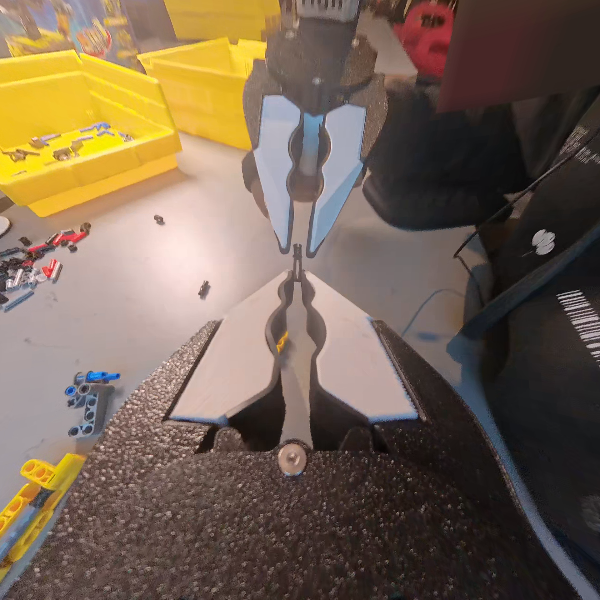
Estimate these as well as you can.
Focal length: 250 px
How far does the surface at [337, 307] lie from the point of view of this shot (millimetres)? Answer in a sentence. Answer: I'd estimate 105 mm.
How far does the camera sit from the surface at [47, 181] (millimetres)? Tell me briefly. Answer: 278 mm or so.
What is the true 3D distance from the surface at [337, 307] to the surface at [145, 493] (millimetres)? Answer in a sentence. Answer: I get 80 mm.
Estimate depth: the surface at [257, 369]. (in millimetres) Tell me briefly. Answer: Depth: 77 mm.
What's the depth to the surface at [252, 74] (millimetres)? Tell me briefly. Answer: Looks like 163 mm.
